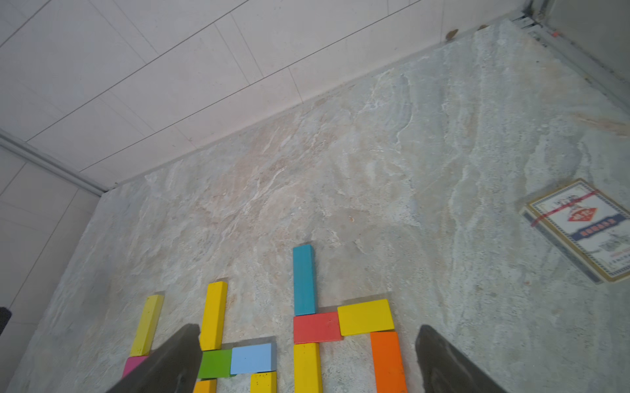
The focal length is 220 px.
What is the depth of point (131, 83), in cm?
44.6
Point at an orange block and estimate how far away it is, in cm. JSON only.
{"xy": [386, 346], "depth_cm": 24.1}
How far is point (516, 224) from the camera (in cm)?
25.5
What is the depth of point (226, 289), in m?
0.367
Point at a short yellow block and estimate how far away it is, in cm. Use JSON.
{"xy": [211, 337], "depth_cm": 32.6}
